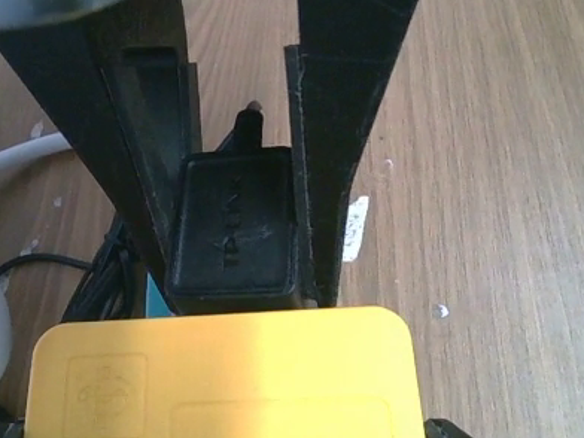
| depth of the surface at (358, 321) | 0.088 meters |
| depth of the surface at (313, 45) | 0.093 meters |
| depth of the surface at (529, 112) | 0.219 meters |
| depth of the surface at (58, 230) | 0.213 meters |
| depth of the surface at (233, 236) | 0.115 meters |
